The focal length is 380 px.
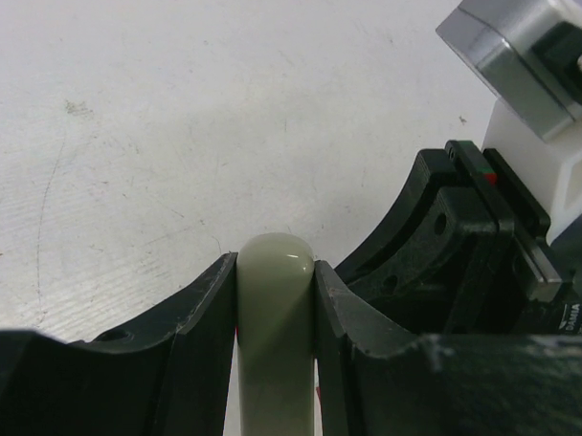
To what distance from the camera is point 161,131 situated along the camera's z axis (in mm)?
325

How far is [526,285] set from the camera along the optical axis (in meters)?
0.11

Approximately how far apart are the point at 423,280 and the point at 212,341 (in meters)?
0.08

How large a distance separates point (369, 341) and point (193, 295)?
0.166 ft

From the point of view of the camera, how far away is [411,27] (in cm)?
51.3

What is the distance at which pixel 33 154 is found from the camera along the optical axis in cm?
27.8

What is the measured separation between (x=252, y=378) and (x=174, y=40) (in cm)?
33.2

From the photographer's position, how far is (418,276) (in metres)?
0.13

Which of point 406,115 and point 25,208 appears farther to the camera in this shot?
point 406,115

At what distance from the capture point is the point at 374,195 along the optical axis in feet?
1.31

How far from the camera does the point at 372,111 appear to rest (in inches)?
17.17

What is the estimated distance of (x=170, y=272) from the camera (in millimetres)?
294

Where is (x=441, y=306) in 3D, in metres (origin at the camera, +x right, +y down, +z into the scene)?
(0.057, 0.034, 0.142)

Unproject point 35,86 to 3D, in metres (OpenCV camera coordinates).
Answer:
(-0.201, -0.104, 0.293)

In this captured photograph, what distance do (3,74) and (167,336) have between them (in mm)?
320

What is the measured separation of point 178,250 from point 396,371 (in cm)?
27.8

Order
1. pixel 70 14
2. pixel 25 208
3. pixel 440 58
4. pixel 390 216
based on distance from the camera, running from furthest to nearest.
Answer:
pixel 440 58
pixel 70 14
pixel 25 208
pixel 390 216

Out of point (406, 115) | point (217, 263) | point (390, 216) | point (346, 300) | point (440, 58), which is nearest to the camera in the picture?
point (346, 300)

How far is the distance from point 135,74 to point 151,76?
1.4cm

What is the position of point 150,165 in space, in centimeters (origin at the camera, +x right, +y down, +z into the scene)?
(-11.7, -4.3, 31.2)

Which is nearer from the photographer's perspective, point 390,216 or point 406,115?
point 390,216

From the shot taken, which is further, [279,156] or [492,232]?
[279,156]

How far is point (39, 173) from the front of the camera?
0.906ft
